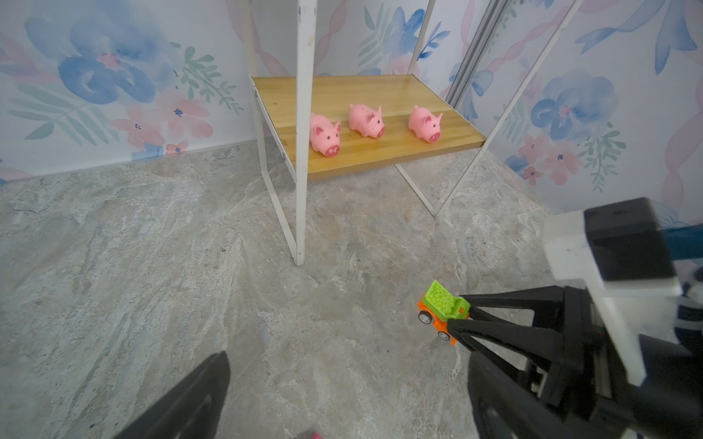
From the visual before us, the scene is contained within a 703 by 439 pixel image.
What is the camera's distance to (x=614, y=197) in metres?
0.541

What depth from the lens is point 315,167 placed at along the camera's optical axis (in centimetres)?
25.7

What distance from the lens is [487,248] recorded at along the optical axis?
1.501 feet

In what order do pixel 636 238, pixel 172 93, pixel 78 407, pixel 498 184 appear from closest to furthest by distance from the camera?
1. pixel 636 238
2. pixel 78 407
3. pixel 172 93
4. pixel 498 184

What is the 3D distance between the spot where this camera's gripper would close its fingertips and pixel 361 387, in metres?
0.235

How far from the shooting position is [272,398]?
10.60 inches

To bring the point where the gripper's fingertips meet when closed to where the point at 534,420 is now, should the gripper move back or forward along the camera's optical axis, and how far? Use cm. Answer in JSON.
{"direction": "back", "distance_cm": 3.1}

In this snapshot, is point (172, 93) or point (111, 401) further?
point (172, 93)

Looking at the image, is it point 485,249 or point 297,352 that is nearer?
point 297,352

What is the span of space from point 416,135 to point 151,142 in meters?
0.466

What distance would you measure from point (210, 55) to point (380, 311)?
1.546 ft

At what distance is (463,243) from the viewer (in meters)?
0.453

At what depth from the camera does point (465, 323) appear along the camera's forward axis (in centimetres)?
20.6

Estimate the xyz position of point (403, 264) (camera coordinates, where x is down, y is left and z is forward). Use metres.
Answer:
(0.061, -0.094, 0.403)

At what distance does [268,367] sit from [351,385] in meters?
0.099

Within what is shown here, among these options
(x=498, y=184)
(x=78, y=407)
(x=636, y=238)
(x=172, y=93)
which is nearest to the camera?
(x=636, y=238)

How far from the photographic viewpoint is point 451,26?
24.24 inches

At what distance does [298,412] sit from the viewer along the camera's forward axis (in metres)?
0.266

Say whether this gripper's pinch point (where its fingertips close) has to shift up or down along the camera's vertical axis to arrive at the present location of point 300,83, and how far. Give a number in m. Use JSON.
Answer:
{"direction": "up", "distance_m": 0.148}

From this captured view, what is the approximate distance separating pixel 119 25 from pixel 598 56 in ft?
2.781

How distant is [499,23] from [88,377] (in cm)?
99.6

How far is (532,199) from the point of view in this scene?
57.5 centimetres

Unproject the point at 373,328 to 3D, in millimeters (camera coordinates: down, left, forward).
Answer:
(131, -37, 333)

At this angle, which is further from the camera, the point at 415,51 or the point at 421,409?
the point at 415,51

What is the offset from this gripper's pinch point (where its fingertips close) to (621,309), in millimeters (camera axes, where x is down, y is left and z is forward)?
(-9, -146, 35)

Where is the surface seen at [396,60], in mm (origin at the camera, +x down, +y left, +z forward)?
(-378, -124, 604)

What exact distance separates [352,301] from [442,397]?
0.502ft
